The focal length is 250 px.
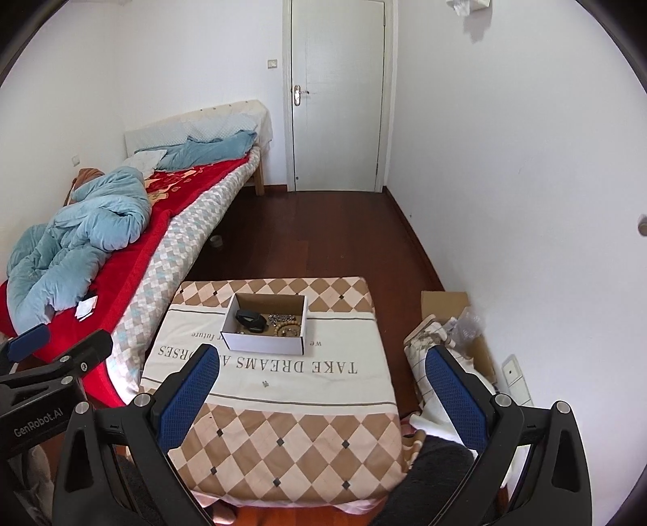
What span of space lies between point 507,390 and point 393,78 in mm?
2340

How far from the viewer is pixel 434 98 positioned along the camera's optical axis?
108.2 centimetres

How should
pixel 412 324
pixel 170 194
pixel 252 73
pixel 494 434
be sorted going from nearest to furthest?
1. pixel 494 434
2. pixel 412 324
3. pixel 170 194
4. pixel 252 73

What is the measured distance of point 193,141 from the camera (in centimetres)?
181.7

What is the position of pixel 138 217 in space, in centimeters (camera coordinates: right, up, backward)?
(-71.8, 22.8, -77.0)

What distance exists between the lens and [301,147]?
2.088 metres

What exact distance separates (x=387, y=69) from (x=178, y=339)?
2383 millimetres

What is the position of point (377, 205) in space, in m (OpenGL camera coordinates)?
(0.500, 0.625, -2.158)

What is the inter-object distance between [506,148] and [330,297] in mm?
829

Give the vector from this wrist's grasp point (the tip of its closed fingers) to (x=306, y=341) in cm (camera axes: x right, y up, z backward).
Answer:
(-3.6, -11.8, -43.8)

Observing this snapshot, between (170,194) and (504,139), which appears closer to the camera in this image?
(504,139)

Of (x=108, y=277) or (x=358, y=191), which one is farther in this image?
(x=358, y=191)

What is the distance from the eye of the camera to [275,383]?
48.4cm

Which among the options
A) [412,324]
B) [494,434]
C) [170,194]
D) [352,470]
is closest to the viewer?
[494,434]

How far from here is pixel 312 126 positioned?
76.81 inches

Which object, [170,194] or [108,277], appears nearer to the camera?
[108,277]

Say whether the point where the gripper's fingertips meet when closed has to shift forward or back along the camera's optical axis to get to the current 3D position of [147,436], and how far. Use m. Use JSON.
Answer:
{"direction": "back", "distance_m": 0.081}

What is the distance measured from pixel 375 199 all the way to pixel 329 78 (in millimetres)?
1224

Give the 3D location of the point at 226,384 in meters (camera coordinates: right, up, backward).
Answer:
(-0.204, -0.234, -0.474)

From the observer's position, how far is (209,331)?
1.905ft

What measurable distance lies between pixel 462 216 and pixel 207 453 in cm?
126.5

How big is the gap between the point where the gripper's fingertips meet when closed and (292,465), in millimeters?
382

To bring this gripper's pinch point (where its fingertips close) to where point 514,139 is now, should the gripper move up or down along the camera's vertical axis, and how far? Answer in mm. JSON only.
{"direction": "up", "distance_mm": 507}

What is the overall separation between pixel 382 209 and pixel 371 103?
99.3 cm

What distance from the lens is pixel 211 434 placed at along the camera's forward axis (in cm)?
38.2

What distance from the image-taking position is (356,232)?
179.9 centimetres

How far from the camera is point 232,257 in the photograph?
1554 mm
